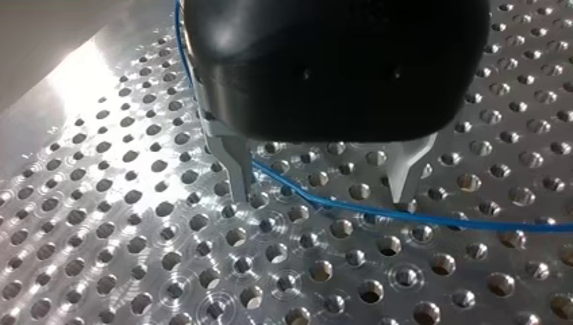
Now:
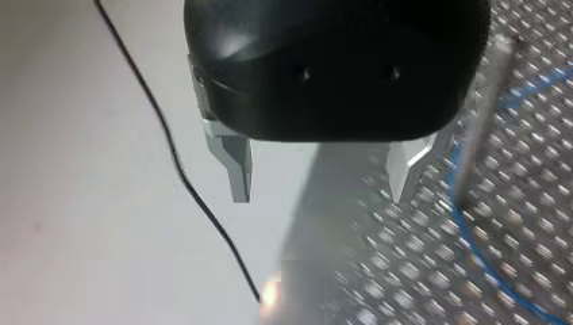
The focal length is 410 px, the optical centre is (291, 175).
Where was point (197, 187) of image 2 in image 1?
out of view
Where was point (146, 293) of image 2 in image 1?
out of view
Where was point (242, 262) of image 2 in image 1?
out of view
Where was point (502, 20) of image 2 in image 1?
out of view
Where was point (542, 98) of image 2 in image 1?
out of view
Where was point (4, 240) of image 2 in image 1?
out of view
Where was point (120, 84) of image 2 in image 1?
out of view
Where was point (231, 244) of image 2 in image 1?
out of view
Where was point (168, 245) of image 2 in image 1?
out of view
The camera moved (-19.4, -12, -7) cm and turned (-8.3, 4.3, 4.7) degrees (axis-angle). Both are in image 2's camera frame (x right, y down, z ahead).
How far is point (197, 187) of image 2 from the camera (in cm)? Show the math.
Same point in image 1: out of view, so can't triangulate
Estimated depth: about 35.2 cm
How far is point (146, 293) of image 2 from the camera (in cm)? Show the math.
Same point in image 1: out of view, so can't triangulate
Estimated depth: about 31.9 cm
